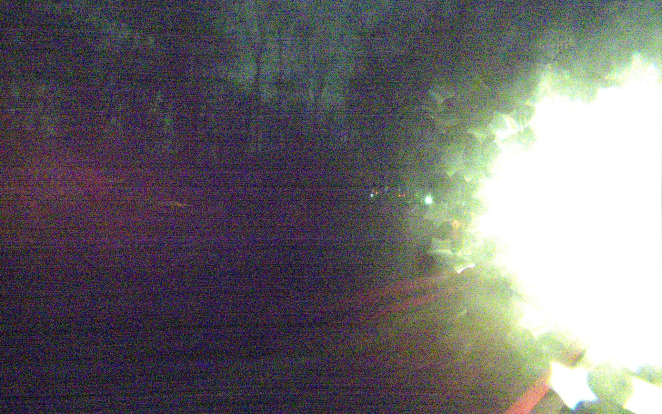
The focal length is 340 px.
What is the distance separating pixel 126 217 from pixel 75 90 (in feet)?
5.63

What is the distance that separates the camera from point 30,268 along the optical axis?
3212mm

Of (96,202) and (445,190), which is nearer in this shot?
(96,202)

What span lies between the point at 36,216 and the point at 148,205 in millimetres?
965

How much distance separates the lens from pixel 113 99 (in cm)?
476

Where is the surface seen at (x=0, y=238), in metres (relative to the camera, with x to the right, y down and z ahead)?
(-2.93, 0.31, 3.08)

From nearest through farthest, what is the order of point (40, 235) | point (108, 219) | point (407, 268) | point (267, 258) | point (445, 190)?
point (40, 235) < point (108, 219) < point (267, 258) < point (445, 190) < point (407, 268)

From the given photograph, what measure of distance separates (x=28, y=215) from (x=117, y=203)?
0.86 meters

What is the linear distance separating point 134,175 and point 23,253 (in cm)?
138

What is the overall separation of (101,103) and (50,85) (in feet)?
1.80

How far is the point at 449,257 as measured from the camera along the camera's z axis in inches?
449

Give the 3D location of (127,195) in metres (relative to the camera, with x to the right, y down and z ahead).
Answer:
(-2.41, -0.09, 4.14)

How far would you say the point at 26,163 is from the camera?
3449 millimetres

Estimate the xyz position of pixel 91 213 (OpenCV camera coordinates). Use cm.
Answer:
(-251, 11, 366)

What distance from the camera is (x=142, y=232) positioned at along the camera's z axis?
154 inches

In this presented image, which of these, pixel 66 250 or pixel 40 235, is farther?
pixel 66 250

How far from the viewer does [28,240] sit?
3169mm

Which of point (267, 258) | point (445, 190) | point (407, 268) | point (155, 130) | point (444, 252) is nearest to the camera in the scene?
point (155, 130)

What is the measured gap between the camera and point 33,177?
3680 millimetres

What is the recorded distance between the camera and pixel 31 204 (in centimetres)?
353

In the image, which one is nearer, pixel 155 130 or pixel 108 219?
pixel 108 219

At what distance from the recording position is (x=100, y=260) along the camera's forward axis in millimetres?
3724

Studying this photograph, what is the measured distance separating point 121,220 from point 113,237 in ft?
0.67
